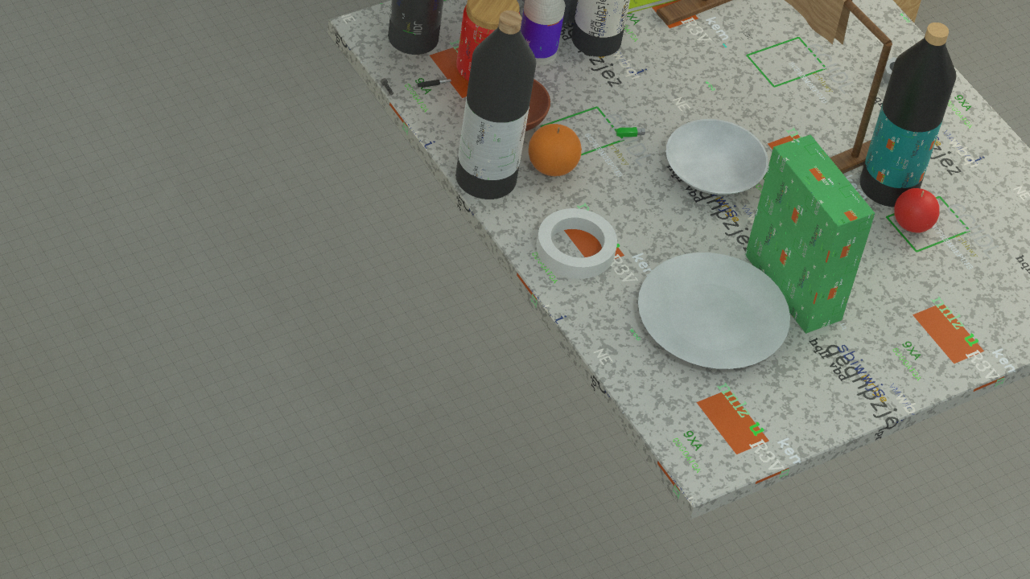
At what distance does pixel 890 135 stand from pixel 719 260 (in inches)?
11.95

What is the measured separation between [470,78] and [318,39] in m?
1.551

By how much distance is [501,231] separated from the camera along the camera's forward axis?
387.0 centimetres

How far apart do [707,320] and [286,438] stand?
42.59 inches

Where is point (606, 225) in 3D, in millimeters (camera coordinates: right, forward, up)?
(128, 3867, 90)

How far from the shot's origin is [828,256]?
3688 mm

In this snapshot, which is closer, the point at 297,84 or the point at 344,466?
the point at 344,466

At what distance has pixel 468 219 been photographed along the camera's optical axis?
3.908 meters

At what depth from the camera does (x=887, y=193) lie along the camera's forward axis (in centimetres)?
397.0

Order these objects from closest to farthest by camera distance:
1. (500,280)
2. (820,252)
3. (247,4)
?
(820,252), (500,280), (247,4)

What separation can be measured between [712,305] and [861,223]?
26.4 cm

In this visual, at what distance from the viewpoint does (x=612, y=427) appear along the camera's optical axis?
473.4 centimetres

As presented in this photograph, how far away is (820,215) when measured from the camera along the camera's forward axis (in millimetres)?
3674

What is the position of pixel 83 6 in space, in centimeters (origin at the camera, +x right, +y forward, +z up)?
(-82.5, 526.8, 54.1)

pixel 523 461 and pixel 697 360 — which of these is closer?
pixel 697 360

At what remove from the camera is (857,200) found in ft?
12.067

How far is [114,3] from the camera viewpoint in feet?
17.336
